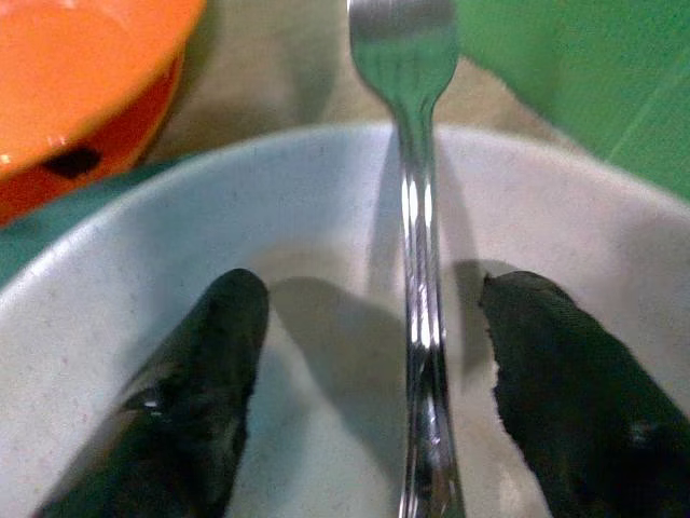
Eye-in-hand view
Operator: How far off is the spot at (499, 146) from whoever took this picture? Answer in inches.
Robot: 3.8 in
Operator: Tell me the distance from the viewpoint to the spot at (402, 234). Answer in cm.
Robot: 10.8 cm
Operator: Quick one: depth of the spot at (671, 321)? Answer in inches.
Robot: 3.5 in
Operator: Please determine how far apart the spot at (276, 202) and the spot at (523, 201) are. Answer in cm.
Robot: 5.6 cm
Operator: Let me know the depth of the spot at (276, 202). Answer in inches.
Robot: 4.0 in
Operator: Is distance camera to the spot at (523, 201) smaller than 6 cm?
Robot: No
